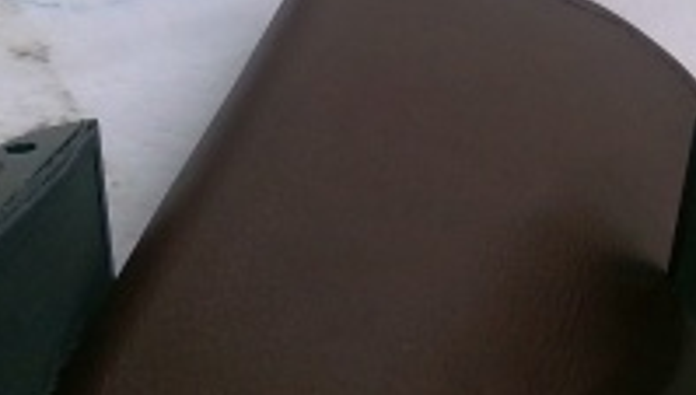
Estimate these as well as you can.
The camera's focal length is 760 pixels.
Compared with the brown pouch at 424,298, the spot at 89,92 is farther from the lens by 27 millimeters.
